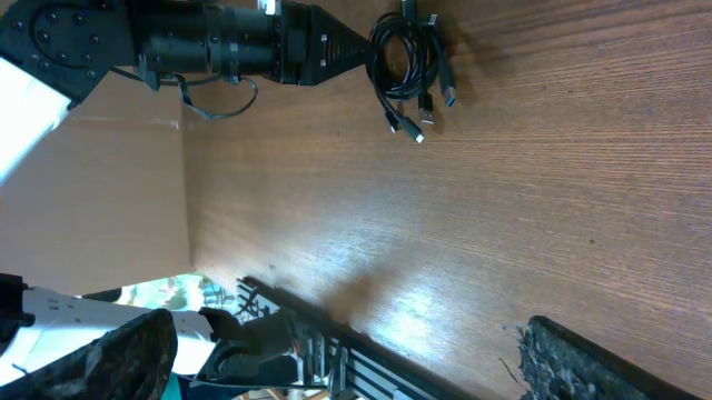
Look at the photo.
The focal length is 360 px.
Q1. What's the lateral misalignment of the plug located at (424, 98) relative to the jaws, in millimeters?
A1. 69 mm right

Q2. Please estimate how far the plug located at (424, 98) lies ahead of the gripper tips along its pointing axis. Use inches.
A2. 11.6 in

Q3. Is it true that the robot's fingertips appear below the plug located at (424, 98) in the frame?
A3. yes

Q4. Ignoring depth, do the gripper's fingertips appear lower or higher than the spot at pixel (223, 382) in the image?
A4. higher

